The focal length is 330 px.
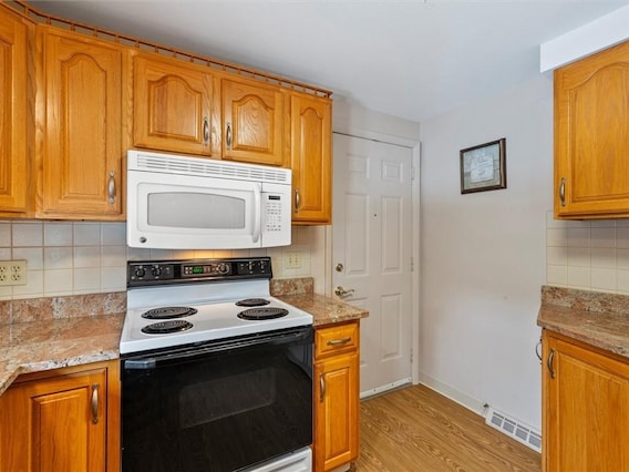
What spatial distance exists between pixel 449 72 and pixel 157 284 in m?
2.10

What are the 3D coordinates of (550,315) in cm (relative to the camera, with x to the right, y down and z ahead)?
(122, 41, 165)

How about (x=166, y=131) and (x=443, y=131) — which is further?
(x=443, y=131)

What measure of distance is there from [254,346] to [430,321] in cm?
184

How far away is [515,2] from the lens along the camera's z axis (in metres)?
1.38

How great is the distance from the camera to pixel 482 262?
2362 mm

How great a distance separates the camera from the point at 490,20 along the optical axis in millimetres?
1501

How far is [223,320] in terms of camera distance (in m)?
1.54

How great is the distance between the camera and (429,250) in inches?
110

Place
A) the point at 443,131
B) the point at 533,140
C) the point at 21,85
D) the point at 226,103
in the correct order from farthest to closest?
1. the point at 443,131
2. the point at 533,140
3. the point at 226,103
4. the point at 21,85

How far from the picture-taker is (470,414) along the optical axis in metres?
2.36

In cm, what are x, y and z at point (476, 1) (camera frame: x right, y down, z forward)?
(69, -100, 138)

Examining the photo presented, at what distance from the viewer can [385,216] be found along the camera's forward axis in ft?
8.87

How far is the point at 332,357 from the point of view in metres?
1.70

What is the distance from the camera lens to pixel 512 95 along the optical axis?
2.16 m

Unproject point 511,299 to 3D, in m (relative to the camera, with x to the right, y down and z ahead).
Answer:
(1.33, 0.43, 2.17)

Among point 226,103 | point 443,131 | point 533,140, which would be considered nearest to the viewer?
point 226,103

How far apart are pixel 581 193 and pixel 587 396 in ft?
3.01

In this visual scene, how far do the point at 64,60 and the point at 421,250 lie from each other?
103 inches

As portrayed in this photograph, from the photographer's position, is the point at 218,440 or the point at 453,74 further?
the point at 453,74

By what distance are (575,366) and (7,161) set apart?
245 cm

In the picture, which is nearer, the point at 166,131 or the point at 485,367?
the point at 166,131

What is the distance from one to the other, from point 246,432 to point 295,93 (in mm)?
1775
